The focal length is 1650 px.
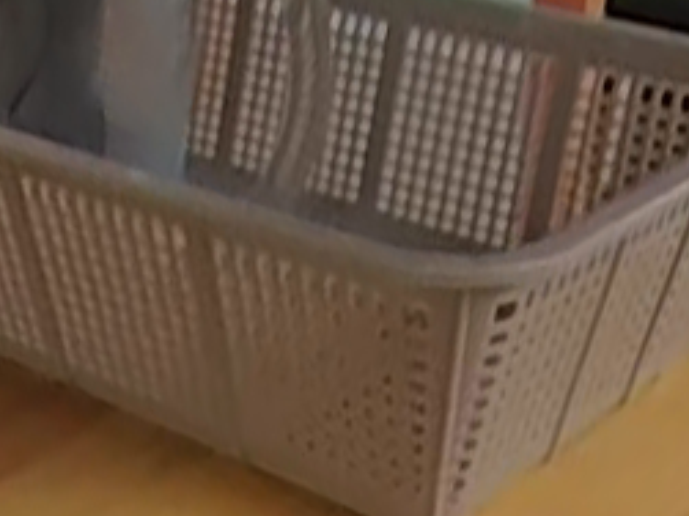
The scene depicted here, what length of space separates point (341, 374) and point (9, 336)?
103 mm

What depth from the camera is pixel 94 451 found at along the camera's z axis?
355mm

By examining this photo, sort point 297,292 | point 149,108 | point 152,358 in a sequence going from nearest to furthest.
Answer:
point 297,292 < point 152,358 < point 149,108

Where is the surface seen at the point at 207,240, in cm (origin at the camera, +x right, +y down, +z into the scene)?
(-2.7, -0.4, 32.1)

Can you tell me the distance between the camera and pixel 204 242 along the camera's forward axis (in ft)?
1.057

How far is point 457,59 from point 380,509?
0.157 meters

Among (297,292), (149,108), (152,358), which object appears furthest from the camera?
(149,108)

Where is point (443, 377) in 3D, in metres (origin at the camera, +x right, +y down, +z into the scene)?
(0.018, 0.022, 0.303)

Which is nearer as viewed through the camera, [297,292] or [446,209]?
[297,292]

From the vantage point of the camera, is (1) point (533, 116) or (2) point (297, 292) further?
(1) point (533, 116)

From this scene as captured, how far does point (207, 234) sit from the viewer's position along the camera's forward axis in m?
0.320

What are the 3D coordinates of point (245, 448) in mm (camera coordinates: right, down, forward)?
(-21, 40, 349)

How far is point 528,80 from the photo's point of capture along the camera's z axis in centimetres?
43.5

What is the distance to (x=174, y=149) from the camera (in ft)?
1.397

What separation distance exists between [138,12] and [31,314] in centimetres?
8.3

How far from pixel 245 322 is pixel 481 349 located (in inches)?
2.01

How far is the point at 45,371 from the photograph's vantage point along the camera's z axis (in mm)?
383

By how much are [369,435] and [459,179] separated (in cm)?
14.0

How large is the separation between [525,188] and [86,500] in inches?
6.16

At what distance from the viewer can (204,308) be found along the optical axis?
333 millimetres

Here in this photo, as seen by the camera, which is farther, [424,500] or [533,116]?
[533,116]

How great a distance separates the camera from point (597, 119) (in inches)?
16.70

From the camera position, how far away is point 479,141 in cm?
44.3
